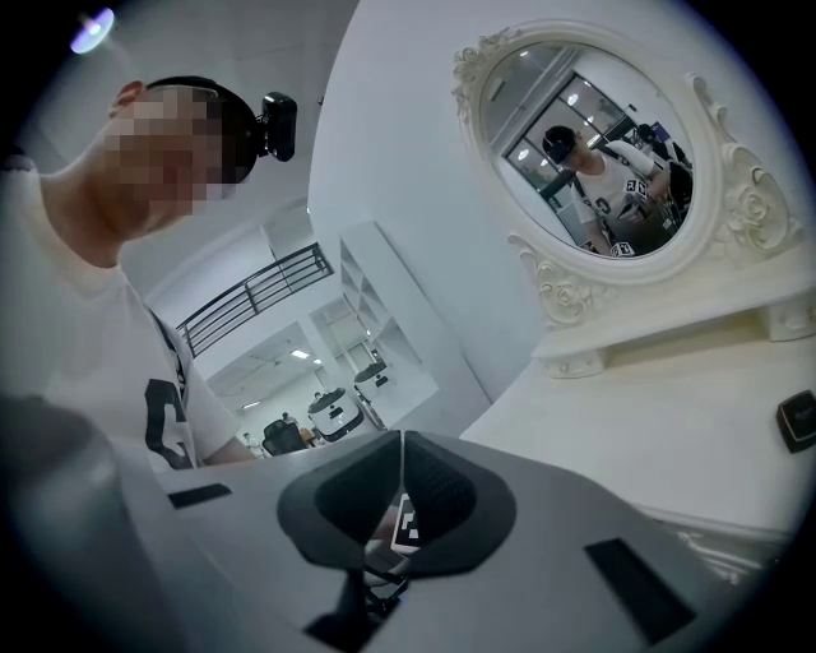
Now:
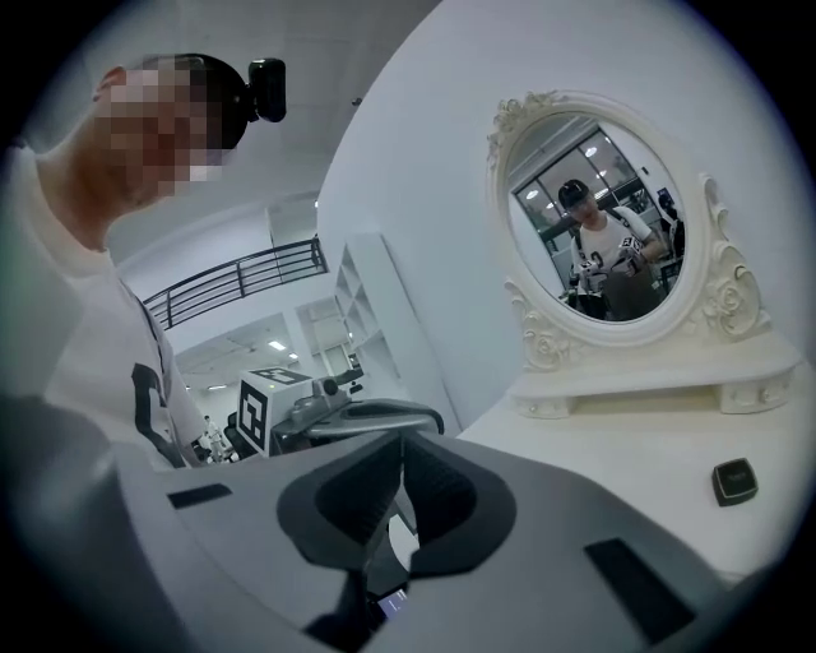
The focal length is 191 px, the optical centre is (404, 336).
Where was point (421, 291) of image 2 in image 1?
[425, 269]
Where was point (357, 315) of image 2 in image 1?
[368, 308]
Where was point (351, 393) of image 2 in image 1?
[377, 386]
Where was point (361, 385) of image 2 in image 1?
[386, 377]
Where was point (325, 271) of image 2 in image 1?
[331, 272]
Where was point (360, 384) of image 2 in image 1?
[384, 376]
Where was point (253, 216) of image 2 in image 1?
[250, 235]
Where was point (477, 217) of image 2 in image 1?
[464, 176]
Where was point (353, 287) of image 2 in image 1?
[358, 280]
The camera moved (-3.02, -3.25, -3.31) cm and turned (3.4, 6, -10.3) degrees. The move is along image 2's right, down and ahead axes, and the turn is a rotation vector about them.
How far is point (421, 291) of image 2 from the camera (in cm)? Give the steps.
In image 1: (425, 269)
Lens distortion: small
Corrected for the turn = (425, 269) rotated by (-3.4, -6, 10.3) degrees = (415, 285)
Disparity in x = 415 - 421 = -6 px, too small to triangulate
Depth ≈ 108.2 cm
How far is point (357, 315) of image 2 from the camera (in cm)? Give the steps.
In image 1: (368, 308)
Lens distortion: small
Corrected for the turn = (368, 308) rotated by (-3.4, -6, 10.3) degrees = (352, 311)
Disparity in x = 352 - 357 = -5 px, too small to triangulate
Depth ≈ 156.8 cm
